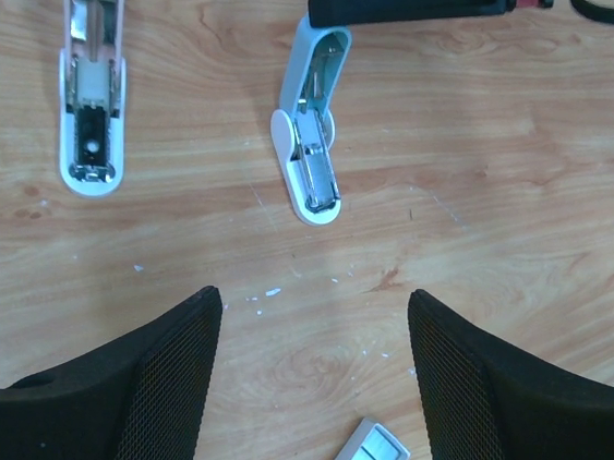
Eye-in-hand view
Would you say the spot at (84, 408) or the spot at (27, 171) is farther from the camera?
The spot at (27, 171)
Depth to the spot at (575, 225), please.
Approximately 366 mm
What's the z-distance of the spot at (178, 134) from the camera?
Approximately 248 mm
At what distance from the camera does the spot at (23, 53) appear?
Approximately 224 mm
I'd like the distance from the camera to the spot at (244, 200).
Approximately 257 mm
What distance separates the spot at (178, 134) from the spot at (200, 269)?
Approximately 72 mm
